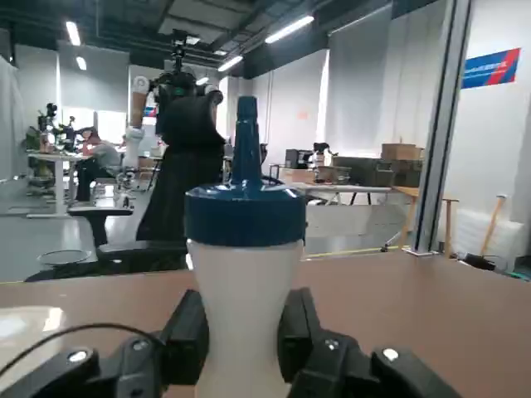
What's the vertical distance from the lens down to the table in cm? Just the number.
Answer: 20.6
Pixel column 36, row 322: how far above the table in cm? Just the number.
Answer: 6.9
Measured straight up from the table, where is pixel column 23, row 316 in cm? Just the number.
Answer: 6.9
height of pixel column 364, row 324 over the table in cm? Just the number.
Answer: 0.0
